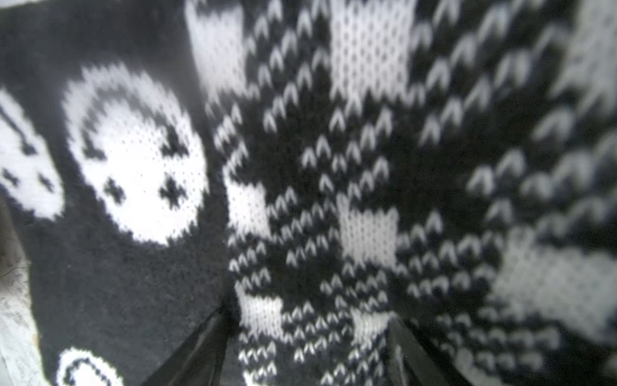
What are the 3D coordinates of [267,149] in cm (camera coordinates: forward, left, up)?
(7.4, 1.4, 1.3)

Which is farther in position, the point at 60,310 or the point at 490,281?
the point at 60,310

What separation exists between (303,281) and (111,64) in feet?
0.332

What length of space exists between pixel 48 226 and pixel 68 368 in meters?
0.116

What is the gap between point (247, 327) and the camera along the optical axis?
0.321ft

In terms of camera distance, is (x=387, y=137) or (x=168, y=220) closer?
(x=387, y=137)

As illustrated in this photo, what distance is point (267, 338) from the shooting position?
0.317 ft

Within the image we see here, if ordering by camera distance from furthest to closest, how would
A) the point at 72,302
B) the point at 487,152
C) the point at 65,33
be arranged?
the point at 72,302 → the point at 65,33 → the point at 487,152

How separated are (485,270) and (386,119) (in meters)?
0.052

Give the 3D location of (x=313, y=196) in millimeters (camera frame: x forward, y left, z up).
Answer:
(75, -2, -1)

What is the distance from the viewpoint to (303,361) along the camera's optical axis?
0.314 feet

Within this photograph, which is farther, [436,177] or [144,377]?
[144,377]

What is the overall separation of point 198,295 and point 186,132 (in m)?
0.068

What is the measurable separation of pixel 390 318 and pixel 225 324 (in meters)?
0.067

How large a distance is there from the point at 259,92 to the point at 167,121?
0.123 feet

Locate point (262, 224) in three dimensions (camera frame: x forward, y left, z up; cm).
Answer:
(8.2, 1.7, -1.1)

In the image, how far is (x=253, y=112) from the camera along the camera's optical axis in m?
0.071

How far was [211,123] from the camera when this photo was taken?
0.248ft

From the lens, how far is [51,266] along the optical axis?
12.5 centimetres

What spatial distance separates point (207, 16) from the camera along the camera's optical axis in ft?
0.217

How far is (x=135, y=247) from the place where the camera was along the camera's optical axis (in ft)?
0.335

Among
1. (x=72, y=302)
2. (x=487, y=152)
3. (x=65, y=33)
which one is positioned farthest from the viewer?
(x=72, y=302)

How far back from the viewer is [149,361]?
127 millimetres
